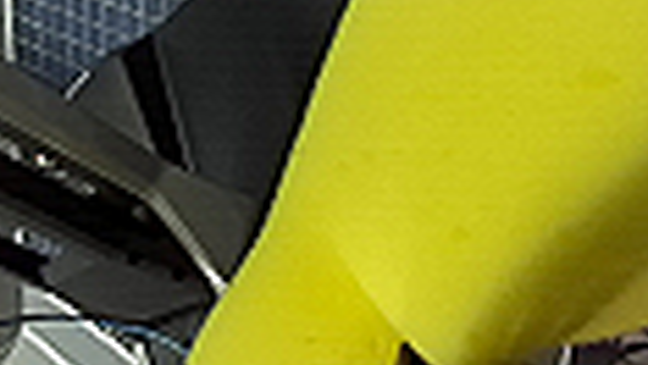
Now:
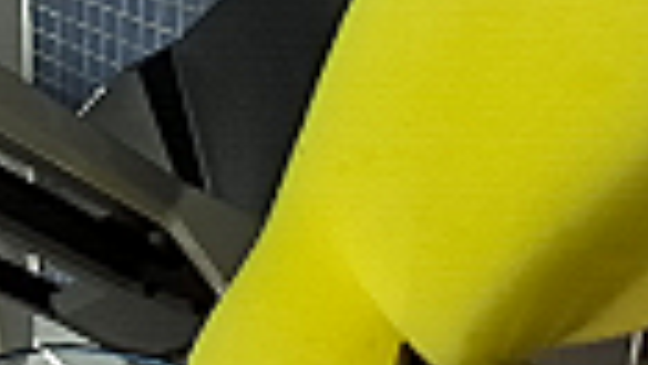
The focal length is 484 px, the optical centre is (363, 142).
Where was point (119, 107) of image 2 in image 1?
[103, 92]
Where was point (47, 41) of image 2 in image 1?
[32, 30]
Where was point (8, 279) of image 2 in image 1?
[0, 252]
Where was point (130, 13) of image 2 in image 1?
[115, 2]
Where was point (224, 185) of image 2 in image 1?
[206, 166]
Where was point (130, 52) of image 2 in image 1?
[114, 41]
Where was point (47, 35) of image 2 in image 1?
[32, 24]
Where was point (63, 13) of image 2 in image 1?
[49, 2]
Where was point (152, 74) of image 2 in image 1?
[135, 61]
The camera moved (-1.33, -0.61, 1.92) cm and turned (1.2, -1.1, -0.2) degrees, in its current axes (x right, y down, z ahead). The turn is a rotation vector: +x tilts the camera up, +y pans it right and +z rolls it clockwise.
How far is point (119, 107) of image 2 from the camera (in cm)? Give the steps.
Same point in image 1: (103, 92)
Lens distortion: small
With the camera's turn undone = (103, 92) rotated by (-1.2, 1.1, 0.2) degrees = (115, 102)
Parallax in y = 102 - 107 = -5 px, too small to triangulate
Estimated depth ≈ 52.8 cm
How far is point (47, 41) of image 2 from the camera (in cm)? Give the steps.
Same point in image 1: (32, 30)
Lens distortion: small
With the camera's turn undone = (32, 30) rotated by (-1.2, 1.1, 0.2) degrees = (47, 41)
Parallax in x = 47 - 47 = 0 px, too small to triangulate
Estimated depth ≈ 105.8 cm
